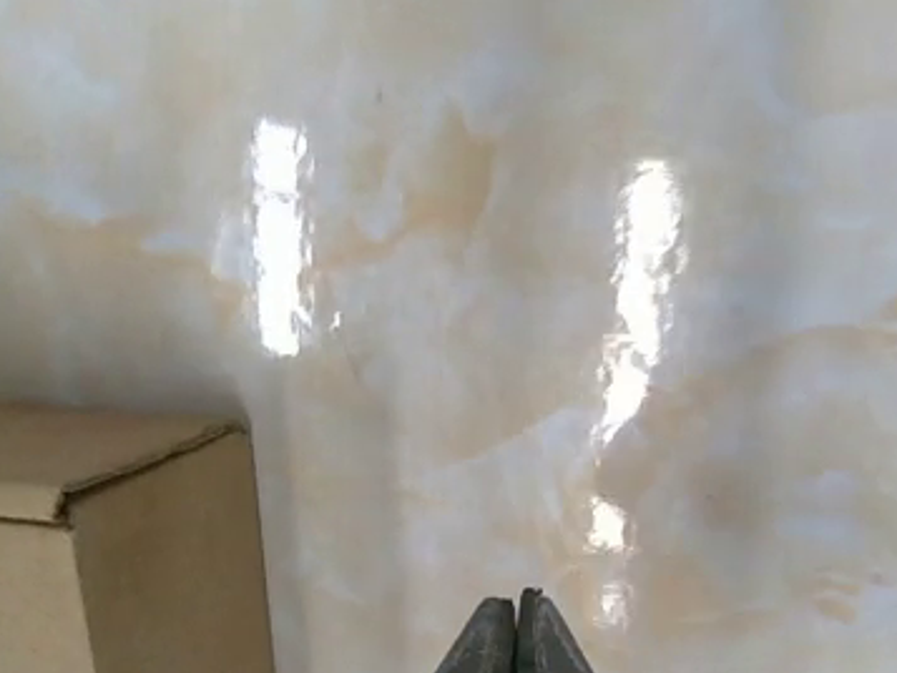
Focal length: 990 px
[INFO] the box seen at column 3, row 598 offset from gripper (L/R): 8.3 cm to the left
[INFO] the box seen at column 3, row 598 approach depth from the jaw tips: 0.7 cm
